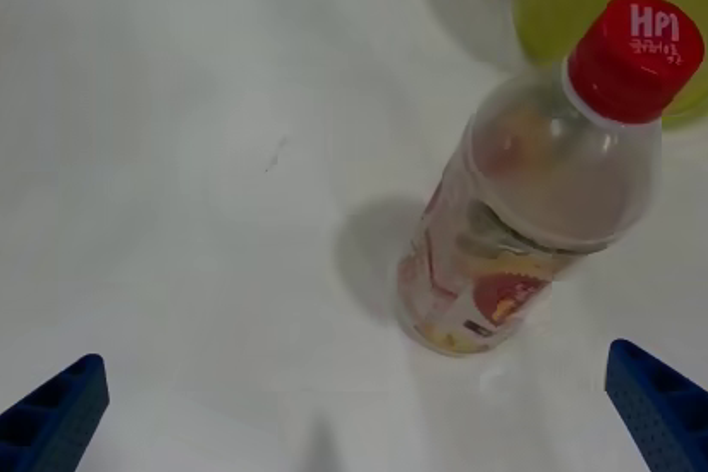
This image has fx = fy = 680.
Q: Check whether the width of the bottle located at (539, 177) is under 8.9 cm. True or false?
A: True.
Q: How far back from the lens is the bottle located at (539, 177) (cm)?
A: 20.8 cm.
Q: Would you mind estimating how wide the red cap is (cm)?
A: 2.9 cm.
